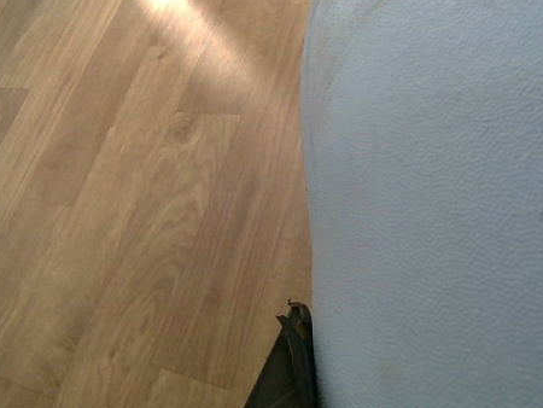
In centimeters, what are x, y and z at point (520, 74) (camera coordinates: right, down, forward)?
(3.2, -1.6, 6.1)

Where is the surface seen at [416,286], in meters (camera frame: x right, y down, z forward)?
(0.020, 0.011, 0.065)

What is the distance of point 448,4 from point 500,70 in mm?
14

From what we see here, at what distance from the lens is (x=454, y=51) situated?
0.217 feet

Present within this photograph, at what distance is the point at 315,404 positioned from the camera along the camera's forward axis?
6.8cm

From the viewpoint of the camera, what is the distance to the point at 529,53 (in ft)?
0.201

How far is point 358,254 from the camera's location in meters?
0.073

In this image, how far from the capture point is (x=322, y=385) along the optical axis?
0.073 metres

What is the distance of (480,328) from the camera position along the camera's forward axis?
0.061 m

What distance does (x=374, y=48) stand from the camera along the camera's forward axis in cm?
7.5

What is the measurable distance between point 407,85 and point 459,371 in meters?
0.040

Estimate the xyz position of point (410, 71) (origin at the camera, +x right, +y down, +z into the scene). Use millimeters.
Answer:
(20, -19, 69)

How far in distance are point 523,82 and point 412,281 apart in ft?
0.096

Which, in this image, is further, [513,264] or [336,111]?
[336,111]

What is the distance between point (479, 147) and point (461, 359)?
0.027m

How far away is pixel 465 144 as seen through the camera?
6.3 centimetres

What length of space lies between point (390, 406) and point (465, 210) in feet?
0.090

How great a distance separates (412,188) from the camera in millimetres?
66
